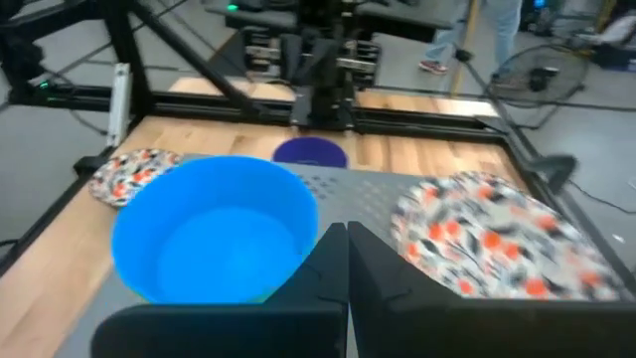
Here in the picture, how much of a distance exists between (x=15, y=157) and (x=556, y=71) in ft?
11.233

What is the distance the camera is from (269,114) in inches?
25.42

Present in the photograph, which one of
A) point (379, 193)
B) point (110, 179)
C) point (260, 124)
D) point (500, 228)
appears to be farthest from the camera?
point (260, 124)

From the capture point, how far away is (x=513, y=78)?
2.326 metres

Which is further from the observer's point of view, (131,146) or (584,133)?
(584,133)

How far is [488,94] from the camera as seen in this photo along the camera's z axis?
2.454 meters

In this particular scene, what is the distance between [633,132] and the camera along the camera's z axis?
7.985ft

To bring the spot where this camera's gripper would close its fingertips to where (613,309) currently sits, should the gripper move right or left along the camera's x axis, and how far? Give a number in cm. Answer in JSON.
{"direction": "right", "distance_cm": 2.2}

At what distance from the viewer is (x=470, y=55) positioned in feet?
3.664

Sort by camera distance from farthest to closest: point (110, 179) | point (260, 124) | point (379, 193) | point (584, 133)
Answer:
point (584, 133) → point (260, 124) → point (110, 179) → point (379, 193)

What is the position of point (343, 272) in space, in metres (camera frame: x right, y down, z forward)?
(0.006, 0.020, 0.070)

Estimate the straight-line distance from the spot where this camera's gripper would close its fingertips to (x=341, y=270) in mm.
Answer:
39

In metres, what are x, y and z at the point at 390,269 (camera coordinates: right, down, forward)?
(0.016, 0.020, 0.071)

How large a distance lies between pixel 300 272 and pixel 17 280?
0.470m

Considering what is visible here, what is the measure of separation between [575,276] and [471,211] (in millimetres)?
71

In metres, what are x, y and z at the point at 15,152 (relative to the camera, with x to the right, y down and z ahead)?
(-1.724, -0.166, 1.830)

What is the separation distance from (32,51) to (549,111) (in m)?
3.123

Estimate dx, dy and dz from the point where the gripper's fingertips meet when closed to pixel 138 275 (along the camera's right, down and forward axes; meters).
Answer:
(-0.112, 0.035, 0.073)

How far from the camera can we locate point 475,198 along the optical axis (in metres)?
0.232

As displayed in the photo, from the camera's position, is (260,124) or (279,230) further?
(260,124)

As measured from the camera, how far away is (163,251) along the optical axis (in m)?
0.220

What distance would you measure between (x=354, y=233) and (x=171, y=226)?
0.578 feet

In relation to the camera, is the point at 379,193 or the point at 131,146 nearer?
the point at 379,193

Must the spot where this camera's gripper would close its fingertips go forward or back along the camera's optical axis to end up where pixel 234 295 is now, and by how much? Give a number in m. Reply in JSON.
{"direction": "forward", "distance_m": 0.092}

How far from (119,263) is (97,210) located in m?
0.361

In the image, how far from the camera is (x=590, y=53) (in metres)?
3.345

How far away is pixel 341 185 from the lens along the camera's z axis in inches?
11.95
